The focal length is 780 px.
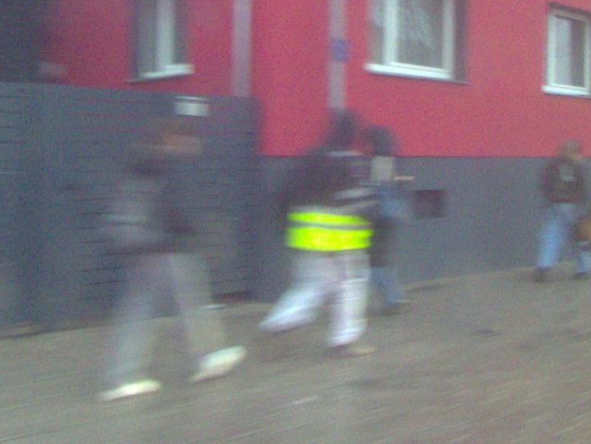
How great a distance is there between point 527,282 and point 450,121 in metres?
1.96

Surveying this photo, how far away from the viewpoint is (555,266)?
9500mm

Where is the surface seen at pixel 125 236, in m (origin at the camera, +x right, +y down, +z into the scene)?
(-0.99, 0.08, 4.50)

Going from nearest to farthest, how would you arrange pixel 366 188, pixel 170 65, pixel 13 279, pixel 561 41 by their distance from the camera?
pixel 366 188 → pixel 13 279 → pixel 170 65 → pixel 561 41

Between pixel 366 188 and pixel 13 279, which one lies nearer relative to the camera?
pixel 366 188

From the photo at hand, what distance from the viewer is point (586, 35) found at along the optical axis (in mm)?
12030

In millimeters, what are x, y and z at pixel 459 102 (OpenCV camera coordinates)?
(1935, -1366, 9286)

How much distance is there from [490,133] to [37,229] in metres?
5.96

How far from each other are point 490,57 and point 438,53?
0.65m

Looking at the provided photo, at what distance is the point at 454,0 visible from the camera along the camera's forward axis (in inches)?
372

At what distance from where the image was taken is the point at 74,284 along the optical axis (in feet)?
20.1

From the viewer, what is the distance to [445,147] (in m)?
9.19

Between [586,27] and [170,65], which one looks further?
[586,27]

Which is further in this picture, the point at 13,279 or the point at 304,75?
the point at 304,75

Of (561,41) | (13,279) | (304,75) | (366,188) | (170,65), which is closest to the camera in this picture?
(366,188)

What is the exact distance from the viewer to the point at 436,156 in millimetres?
9079

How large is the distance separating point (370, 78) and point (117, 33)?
12.0 feet

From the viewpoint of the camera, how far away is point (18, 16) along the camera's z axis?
468 inches

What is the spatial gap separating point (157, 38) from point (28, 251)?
4.64 meters

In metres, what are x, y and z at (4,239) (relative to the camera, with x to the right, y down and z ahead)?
(-2.18, 0.13, 5.73)

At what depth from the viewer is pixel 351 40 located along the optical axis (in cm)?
792

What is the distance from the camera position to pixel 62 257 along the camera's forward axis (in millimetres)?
5967

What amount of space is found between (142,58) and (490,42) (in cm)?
434
